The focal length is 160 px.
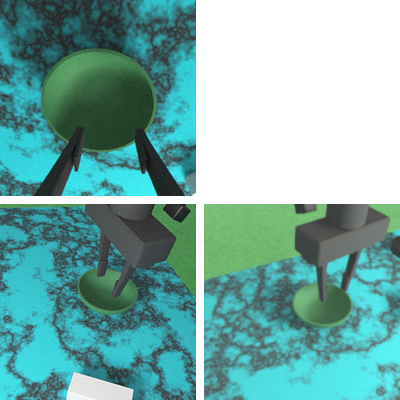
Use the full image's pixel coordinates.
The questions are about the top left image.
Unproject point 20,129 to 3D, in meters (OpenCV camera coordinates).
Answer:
(-0.106, 0.044, 0.226)

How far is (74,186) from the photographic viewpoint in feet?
0.869

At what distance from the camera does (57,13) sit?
161mm

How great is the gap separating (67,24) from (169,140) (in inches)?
7.30

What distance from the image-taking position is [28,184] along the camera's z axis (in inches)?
10.76

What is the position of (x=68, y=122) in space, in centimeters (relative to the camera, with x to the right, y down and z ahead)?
(-3.5, 2.9, 19.3)

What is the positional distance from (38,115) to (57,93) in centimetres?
5.4

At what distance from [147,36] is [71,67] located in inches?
3.26

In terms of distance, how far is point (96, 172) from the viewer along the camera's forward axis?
0.248 meters

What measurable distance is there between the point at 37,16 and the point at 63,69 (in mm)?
59

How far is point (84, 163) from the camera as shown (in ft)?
0.793

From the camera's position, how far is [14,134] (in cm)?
23.1

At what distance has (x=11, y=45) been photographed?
0.586 ft

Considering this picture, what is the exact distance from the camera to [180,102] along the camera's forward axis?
0.188m
